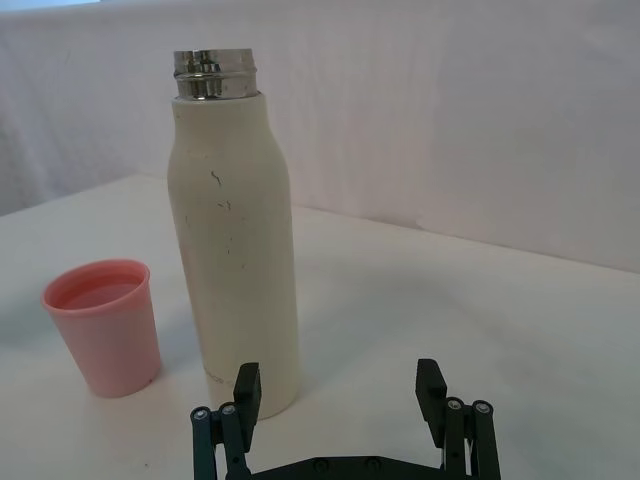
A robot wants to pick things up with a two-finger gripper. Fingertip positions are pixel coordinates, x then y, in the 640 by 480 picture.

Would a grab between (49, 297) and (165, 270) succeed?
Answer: No

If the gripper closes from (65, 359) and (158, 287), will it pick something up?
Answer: Yes

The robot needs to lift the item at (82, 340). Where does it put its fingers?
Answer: [[36, 340], [170, 296]]

